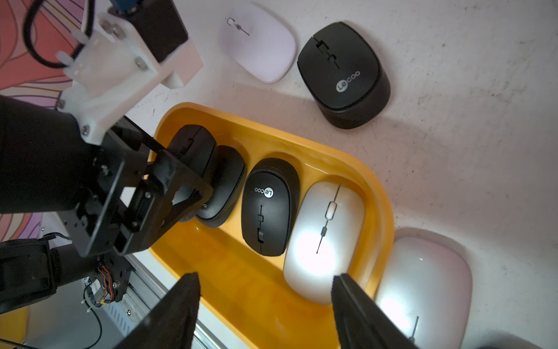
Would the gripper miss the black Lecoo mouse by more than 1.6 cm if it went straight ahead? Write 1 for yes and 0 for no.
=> 1
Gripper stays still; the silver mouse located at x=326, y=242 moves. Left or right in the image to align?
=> left
